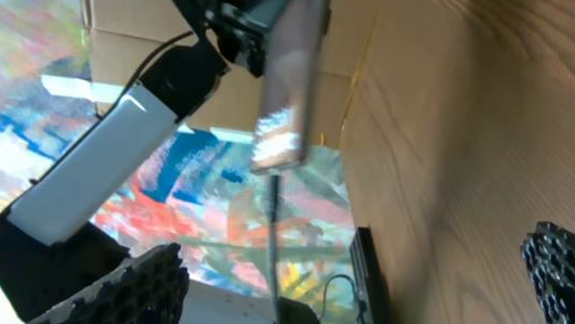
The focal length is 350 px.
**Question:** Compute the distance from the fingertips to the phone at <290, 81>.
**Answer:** It's 0.140 meters.

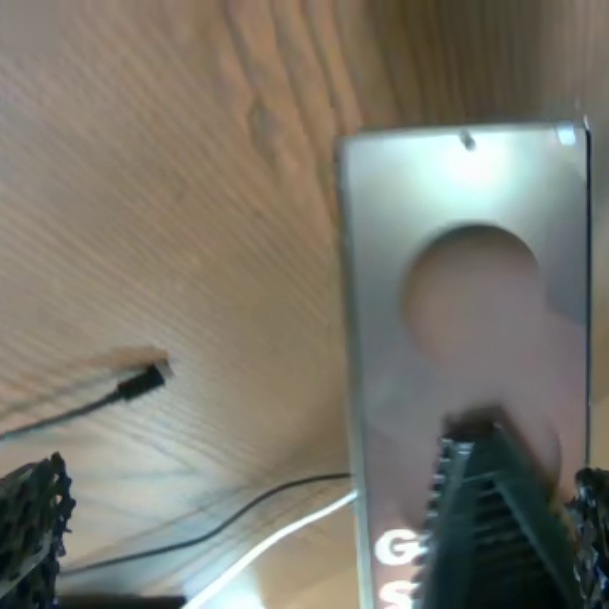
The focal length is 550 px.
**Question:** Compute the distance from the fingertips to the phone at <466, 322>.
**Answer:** It's 0.080 meters.

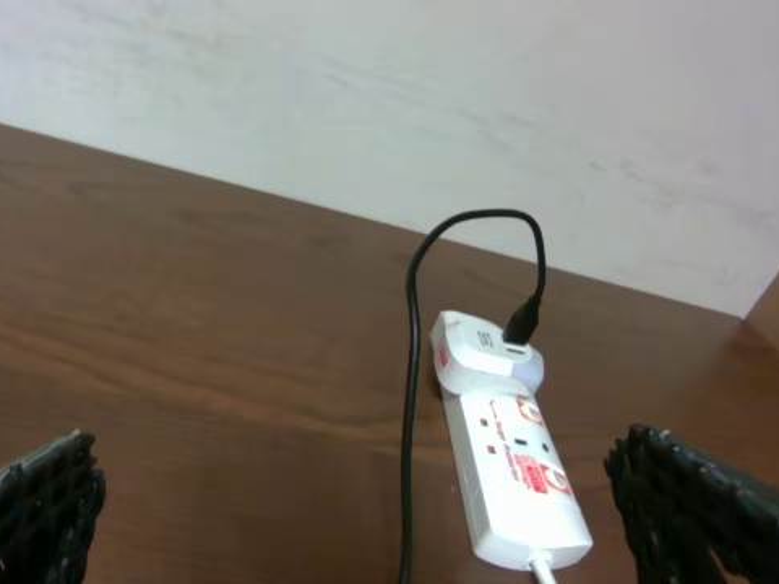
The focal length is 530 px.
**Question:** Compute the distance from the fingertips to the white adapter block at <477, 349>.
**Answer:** It's 0.268 meters.

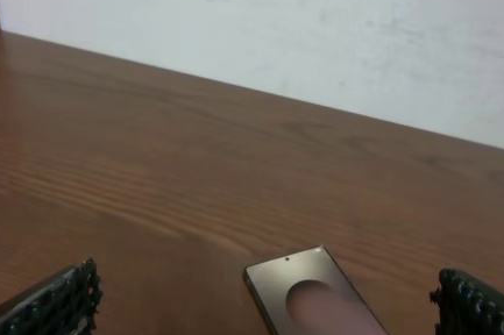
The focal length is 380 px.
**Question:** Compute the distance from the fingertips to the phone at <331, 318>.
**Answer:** It's 0.213 meters.

